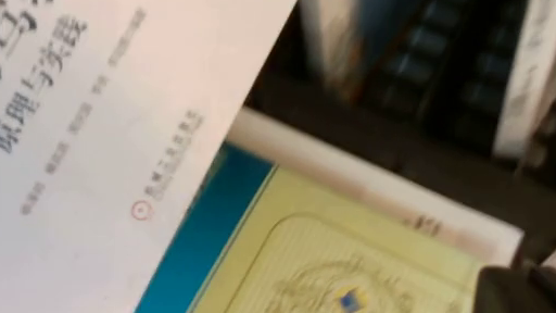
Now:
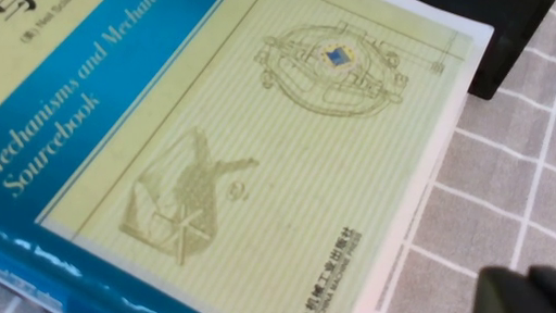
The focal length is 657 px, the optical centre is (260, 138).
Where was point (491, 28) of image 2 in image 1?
[520, 232]
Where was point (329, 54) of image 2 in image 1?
[341, 300]
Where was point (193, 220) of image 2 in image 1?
out of view
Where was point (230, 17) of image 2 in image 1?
[241, 259]
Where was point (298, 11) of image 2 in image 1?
[310, 246]
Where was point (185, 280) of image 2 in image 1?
out of view
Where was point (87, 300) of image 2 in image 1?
out of view
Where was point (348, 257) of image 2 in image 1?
out of view
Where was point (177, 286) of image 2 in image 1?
out of view
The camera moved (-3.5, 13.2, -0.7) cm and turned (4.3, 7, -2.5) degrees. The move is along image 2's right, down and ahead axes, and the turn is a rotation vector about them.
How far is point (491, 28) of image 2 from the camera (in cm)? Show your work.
Match in image 1: (520, 232)
Lens distortion: small
Without the rotation = (520, 232) rotated by (-4.3, -7, 2.5) degrees = (429, 288)
Disparity in y = 288 - 28 = 260 px
Pixels from centre = 288 - 138 = 150 px
Depth = (focal length · move down - pixels from centre · move ahead) / disparity = (657 · 13.2 - 150 · (-0.7)) / 260 = (8672.4 - (-105)) / 260 = 8777.4 / 260 = 33.8 cm
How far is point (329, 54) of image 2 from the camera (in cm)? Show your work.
Match in image 1: (341, 300)
Lens distortion: small
Without the rotation = (341, 300) rotated by (-4.3, -7, 2.5) degrees = (253, 354)
Disparity in y = 354 - 54 = 300 px
Pixels from centre = 354 - 138 = 216 px
Depth = (focal length · move down - pixels from centre · move ahead) / disparity = (657 · 13.2 - 216 · (-0.7)) / 300 = (8672.4 - (-151.2)) / 300 = 8823.6 / 300 = 29.4 cm
